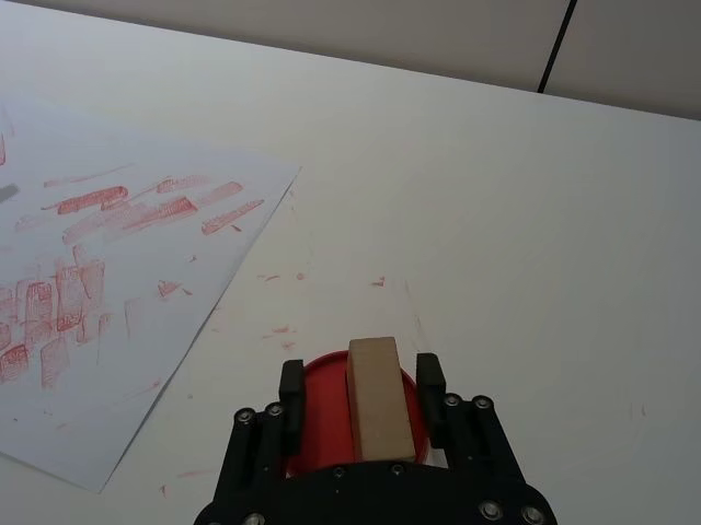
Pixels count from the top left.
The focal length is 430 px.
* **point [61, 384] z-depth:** 21.1 cm
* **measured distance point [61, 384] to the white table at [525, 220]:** 28.1 cm
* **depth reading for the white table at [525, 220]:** 28.2 cm
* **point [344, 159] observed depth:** 30.9 cm
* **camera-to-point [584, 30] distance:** 32.3 cm
